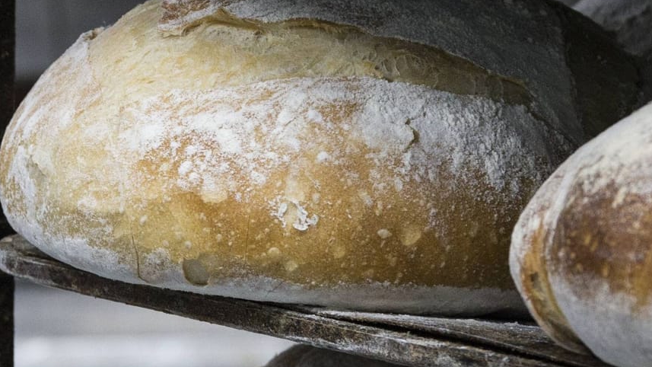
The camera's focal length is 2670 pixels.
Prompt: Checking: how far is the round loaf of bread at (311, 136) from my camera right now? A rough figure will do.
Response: 115 cm

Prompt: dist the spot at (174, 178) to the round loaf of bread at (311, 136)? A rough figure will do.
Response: 6 cm

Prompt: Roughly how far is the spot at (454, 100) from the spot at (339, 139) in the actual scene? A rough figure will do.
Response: 6 cm

